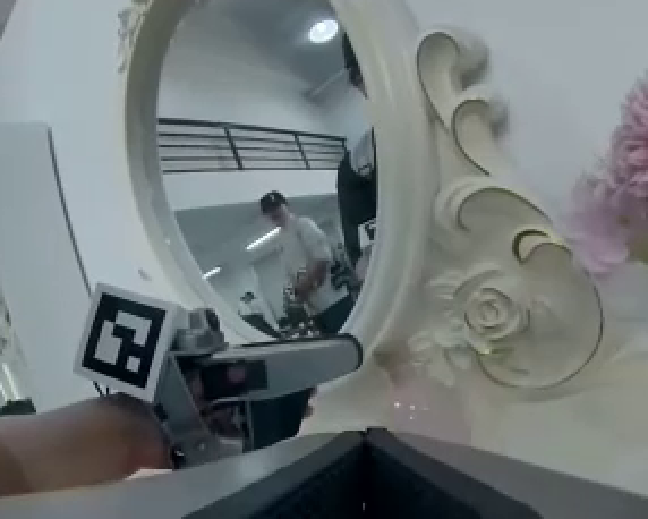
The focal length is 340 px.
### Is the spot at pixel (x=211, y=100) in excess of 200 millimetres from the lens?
yes

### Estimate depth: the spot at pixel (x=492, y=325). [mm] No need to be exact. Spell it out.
two hundred forty-seven millimetres

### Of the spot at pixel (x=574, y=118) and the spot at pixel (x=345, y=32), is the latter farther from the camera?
yes

